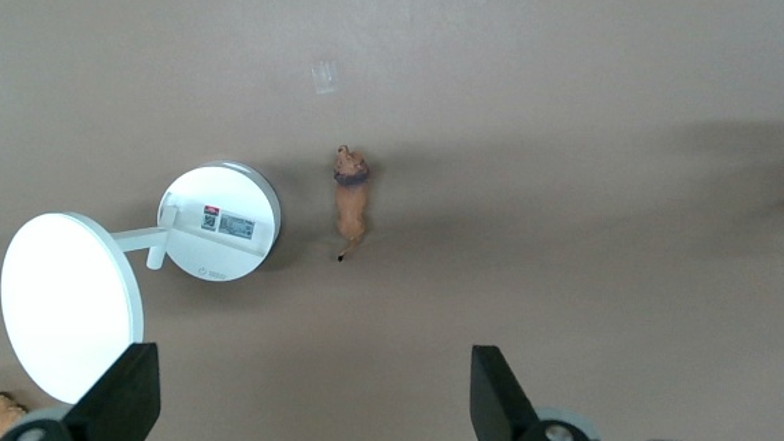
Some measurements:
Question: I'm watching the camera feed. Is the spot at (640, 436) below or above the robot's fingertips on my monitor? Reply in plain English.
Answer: In the photo, the spot at (640, 436) is below the robot's fingertips.

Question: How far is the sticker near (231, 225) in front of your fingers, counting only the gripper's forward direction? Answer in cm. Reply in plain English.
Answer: Only counting the approach direction, the sticker near (231, 225) is forward of the fingertip plane by 36.1 cm.

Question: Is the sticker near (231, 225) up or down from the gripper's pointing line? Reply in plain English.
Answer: To aim directly at the sticker near (231, 225), the end effector must shift, in its own frame, down.

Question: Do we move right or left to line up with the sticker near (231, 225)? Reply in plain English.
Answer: Horizontally, the sticker near (231, 225) is offset from the gripper to the left.

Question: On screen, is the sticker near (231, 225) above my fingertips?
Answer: Yes.

